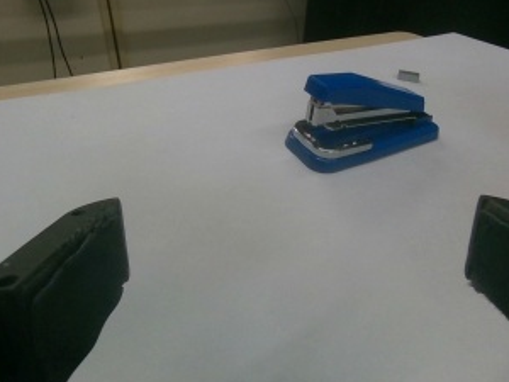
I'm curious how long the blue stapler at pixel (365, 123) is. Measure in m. 0.108
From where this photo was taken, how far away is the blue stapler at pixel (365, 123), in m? 0.287
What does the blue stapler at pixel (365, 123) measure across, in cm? 6.8
